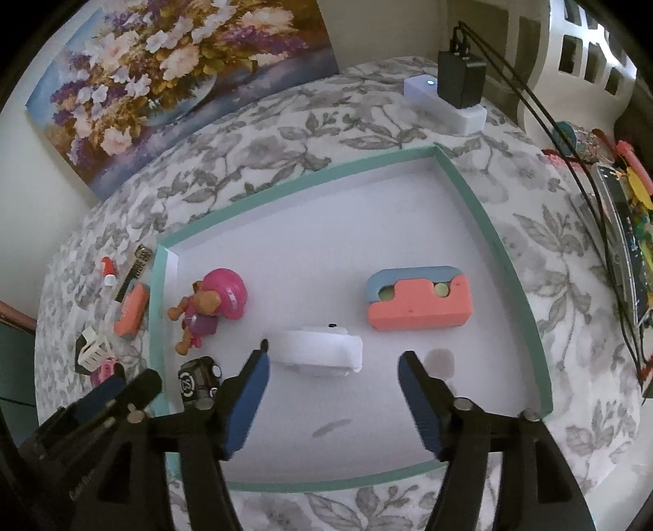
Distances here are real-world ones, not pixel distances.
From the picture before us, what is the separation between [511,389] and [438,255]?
118mm

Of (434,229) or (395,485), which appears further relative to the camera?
(434,229)

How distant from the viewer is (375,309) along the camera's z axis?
6.20 inches

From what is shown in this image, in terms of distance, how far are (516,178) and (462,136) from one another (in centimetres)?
8.1

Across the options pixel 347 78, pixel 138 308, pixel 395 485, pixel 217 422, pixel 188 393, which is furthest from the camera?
pixel 347 78

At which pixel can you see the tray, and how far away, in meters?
(489,244), 0.162 meters

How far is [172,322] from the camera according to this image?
21.2 cm

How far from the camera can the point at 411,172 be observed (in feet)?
0.687

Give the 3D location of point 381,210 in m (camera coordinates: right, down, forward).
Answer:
(0.044, -0.066, 0.205)

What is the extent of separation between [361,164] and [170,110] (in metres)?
0.398

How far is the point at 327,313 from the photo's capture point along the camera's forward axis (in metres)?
0.186

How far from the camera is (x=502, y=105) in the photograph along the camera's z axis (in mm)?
238

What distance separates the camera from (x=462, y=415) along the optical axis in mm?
66

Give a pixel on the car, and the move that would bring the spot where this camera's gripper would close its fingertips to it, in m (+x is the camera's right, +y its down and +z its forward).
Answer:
[200, 377], offset (-0.101, 0.032, 0.036)

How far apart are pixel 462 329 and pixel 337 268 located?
10.6cm

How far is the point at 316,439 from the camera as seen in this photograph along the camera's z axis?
156 mm

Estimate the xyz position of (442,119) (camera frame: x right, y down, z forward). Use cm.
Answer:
(13.5, -20.4, 23.2)

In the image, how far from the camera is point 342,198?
21.8 cm

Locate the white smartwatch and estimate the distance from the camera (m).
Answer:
(322, 353), 0.133 m

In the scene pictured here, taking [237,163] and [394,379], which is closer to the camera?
[394,379]

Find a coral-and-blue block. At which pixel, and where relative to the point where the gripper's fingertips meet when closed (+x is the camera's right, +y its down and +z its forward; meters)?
[416,302], offset (0.053, -0.027, 0.024)
